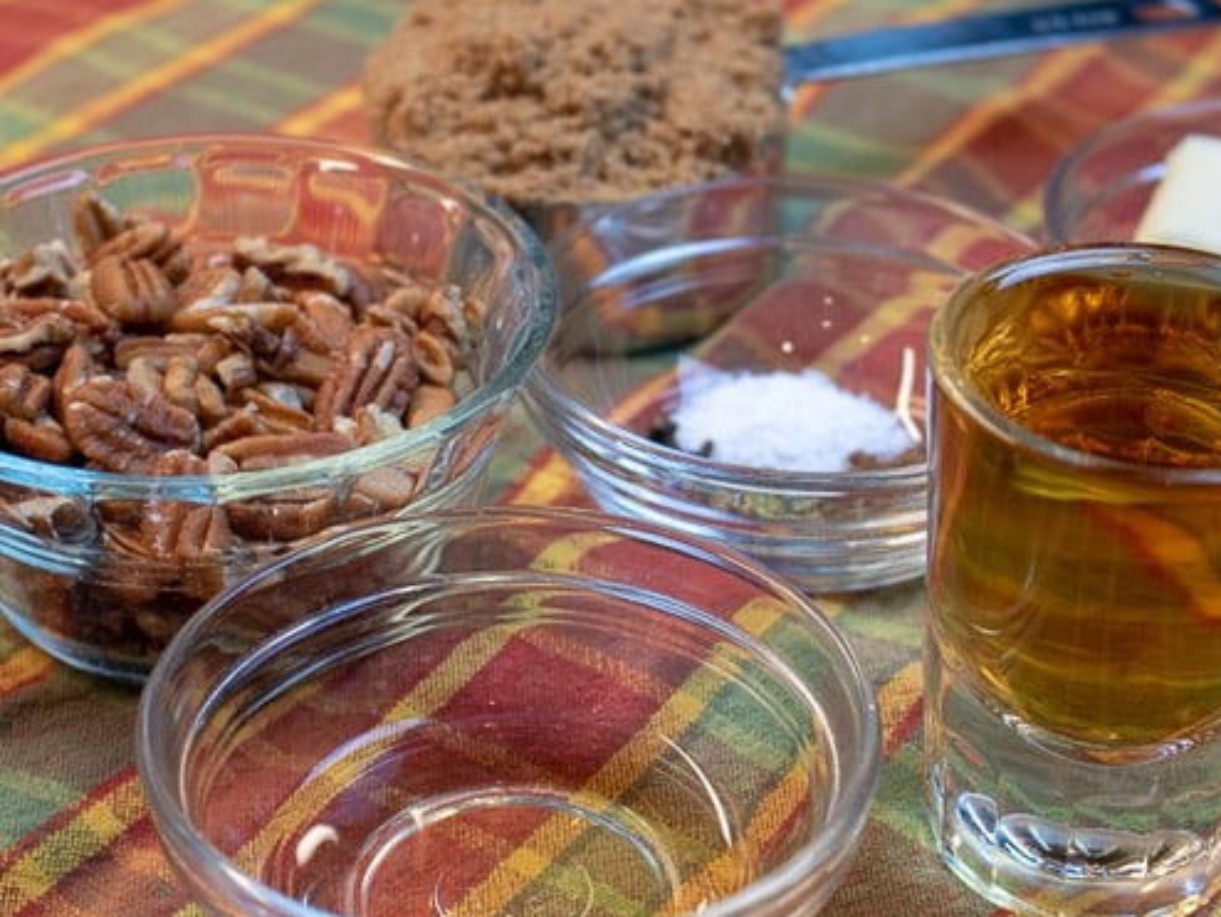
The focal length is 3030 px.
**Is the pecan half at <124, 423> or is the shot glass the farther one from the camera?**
pecan half

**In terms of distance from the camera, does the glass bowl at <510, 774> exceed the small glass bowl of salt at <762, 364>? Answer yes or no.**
no

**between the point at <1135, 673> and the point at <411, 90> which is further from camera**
point at <411, 90>

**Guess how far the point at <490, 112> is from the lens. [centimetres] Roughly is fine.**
48

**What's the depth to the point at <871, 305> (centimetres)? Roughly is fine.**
49

